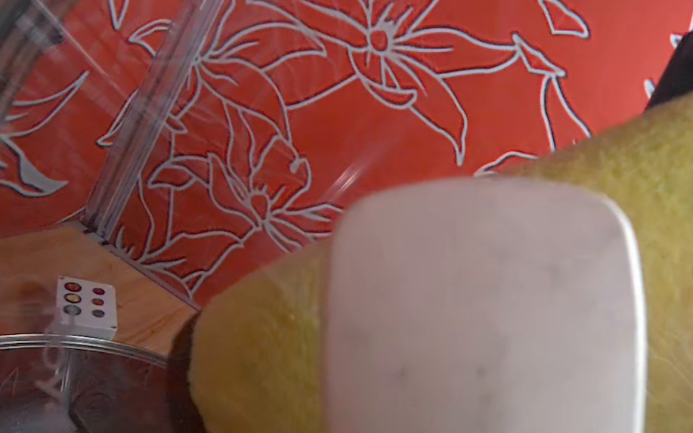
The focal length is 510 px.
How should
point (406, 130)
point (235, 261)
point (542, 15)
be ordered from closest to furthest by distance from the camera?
point (542, 15)
point (406, 130)
point (235, 261)

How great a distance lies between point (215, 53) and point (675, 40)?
2.204ft

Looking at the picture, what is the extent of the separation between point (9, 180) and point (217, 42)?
313 mm

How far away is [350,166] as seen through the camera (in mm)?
817

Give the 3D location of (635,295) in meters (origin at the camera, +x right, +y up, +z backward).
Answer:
(0.041, -0.011, -0.065)

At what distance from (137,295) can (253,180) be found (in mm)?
222

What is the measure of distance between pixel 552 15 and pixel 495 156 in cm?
19.9

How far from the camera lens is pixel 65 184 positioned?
33.92 inches

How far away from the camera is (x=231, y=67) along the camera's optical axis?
856 millimetres

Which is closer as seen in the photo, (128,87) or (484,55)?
(484,55)

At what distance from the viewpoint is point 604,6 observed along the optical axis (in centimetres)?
66.2

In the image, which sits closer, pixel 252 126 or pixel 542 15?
pixel 542 15

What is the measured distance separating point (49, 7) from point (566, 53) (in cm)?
67.6

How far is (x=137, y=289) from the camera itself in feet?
2.66

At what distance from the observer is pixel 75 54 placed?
2.459 feet

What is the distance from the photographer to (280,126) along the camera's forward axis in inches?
33.24

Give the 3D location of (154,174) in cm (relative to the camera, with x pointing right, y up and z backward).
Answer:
(-28.5, 5.8, -92.4)

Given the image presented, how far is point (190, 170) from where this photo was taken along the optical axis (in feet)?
2.96

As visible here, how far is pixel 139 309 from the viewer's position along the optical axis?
77.4cm

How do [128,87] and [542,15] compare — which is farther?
[128,87]

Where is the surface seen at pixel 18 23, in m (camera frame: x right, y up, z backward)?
(-0.076, 0.043, -0.154)

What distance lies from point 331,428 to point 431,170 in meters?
0.72

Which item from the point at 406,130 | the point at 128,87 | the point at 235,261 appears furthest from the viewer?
the point at 235,261
